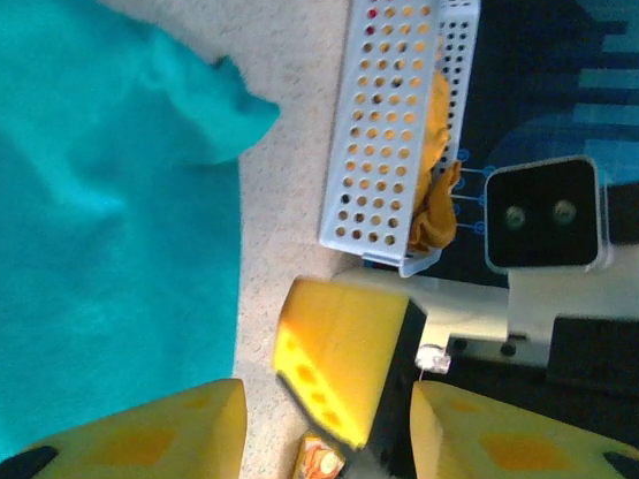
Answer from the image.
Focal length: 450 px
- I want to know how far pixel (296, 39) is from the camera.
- That's 31.8 cm.
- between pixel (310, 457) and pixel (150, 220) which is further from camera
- Pixel (310, 457) is more distant.
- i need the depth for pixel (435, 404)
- It's about 7.7 cm away.
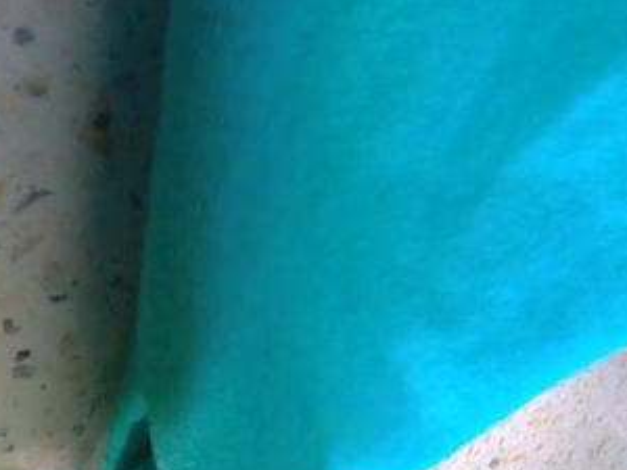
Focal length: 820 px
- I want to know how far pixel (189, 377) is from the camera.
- That's 7.7 cm.
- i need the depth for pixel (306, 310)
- It's about 8.9 cm away.
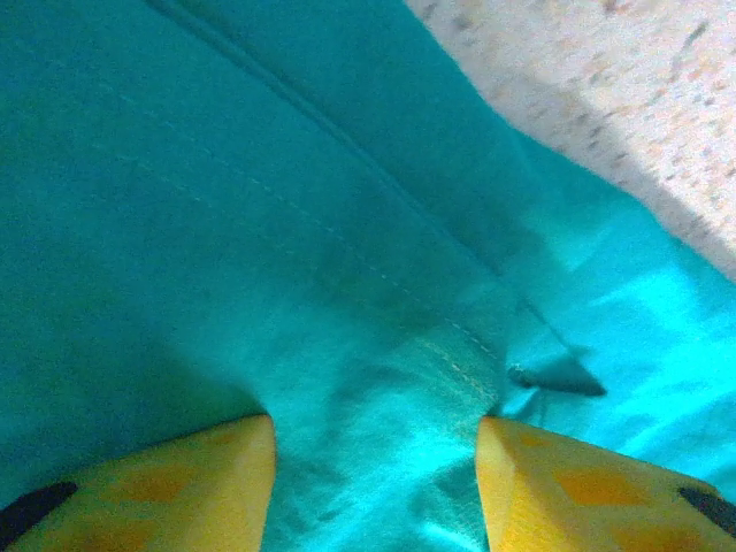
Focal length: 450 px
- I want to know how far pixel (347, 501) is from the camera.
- That's 10.5 cm.
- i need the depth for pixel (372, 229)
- It's about 8.4 cm away.
